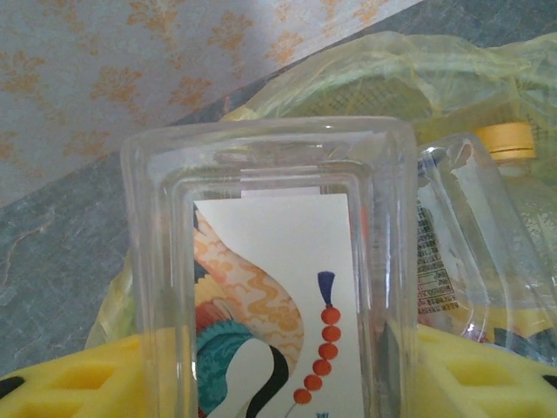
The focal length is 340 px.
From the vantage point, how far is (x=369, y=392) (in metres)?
0.070

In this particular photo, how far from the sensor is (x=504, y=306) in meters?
0.146

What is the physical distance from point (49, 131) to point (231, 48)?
229mm

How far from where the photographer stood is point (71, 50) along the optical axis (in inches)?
12.41

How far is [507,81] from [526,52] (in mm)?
12

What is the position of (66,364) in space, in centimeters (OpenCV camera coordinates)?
(-4.4, 3.3, 7.1)

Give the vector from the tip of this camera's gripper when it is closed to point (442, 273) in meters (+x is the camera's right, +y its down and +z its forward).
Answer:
(0.074, -0.006, 0.059)

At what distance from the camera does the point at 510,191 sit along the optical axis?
159 millimetres

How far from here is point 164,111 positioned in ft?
1.462

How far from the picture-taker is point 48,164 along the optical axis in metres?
0.417

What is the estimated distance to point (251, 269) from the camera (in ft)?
0.222

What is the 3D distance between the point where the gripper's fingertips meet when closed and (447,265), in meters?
0.097

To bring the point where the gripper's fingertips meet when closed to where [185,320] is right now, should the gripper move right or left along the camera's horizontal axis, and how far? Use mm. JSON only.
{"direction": "left", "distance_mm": 19}

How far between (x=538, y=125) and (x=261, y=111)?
12.9cm

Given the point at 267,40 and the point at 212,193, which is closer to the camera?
the point at 212,193

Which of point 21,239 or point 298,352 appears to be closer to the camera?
point 298,352

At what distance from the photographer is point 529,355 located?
141mm

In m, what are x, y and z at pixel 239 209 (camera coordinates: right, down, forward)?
(-0.007, 0.000, 0.069)

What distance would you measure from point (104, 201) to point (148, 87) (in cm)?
15.4

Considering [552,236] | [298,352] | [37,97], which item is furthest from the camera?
[37,97]

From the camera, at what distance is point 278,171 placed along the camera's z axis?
0.075 metres

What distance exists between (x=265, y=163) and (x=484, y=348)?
0.061 m

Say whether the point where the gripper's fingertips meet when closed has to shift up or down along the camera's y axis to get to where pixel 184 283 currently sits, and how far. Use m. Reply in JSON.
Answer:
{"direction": "up", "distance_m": 0.020}

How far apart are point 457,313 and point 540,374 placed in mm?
96

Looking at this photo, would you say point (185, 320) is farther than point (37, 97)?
No

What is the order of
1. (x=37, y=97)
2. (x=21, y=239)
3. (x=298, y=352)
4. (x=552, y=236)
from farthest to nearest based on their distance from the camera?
(x=21, y=239), (x=37, y=97), (x=552, y=236), (x=298, y=352)

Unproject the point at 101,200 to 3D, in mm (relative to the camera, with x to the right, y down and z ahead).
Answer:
(-221, -12, 435)
